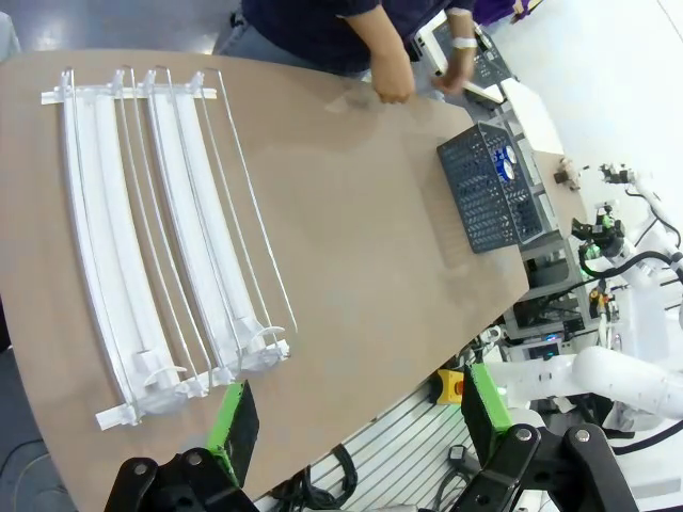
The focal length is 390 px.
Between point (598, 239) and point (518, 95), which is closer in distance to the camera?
point (598, 239)

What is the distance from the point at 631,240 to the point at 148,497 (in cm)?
116.0

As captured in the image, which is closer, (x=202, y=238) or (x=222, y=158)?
(x=202, y=238)

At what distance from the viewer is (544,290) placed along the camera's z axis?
225.3 centimetres

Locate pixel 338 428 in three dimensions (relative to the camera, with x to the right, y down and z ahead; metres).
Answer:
(-0.004, 0.229, 0.503)

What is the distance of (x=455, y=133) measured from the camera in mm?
983

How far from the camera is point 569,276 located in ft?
6.965

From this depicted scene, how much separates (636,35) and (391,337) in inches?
165.23

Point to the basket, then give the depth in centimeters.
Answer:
(475, 204), 83.0 centimeters

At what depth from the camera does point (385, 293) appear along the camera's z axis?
2.078 ft

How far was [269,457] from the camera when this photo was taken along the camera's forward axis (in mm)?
423

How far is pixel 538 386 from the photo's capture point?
0.853m

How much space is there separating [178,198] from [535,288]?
2414 millimetres

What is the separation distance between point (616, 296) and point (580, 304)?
37.7 centimetres

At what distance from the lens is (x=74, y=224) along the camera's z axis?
33.5 cm

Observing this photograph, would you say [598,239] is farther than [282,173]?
Yes

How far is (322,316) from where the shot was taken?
1.756ft

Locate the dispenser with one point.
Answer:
[161, 236]

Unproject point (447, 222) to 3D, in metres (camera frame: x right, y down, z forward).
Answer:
(0.234, -0.088, 0.832)
